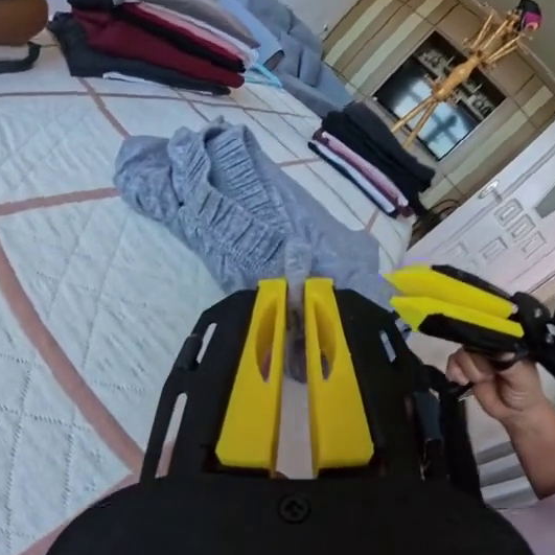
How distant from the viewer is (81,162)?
0.828 feet

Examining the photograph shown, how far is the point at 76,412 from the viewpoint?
13.5cm

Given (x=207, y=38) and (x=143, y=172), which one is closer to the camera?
(x=143, y=172)

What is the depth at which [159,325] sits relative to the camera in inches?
8.10

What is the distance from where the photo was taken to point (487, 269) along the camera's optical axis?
227.3cm

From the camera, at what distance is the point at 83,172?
246mm

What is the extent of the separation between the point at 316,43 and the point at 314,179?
3848mm

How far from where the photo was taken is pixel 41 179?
0.210m

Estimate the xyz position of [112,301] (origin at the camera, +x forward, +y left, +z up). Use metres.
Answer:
(0.193, 0.119, -0.017)

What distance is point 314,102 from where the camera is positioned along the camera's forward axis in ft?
9.699

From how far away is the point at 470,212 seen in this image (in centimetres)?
223.7

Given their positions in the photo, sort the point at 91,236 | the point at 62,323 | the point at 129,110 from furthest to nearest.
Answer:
the point at 129,110 → the point at 91,236 → the point at 62,323

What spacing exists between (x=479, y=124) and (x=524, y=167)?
1.987m

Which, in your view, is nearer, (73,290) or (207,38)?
(73,290)

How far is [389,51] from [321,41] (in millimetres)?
1009

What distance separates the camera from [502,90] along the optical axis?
9.274ft

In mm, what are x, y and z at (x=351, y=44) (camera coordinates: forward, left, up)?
(3501, -1092, 3487)

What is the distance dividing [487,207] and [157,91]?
268.0cm

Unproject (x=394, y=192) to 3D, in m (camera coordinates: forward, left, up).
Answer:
(0.827, -0.353, 0.257)

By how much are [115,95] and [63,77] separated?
0.095 metres

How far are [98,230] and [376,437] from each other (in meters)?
0.249

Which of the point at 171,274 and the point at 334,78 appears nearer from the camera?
the point at 171,274

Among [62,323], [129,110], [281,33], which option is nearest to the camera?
[62,323]
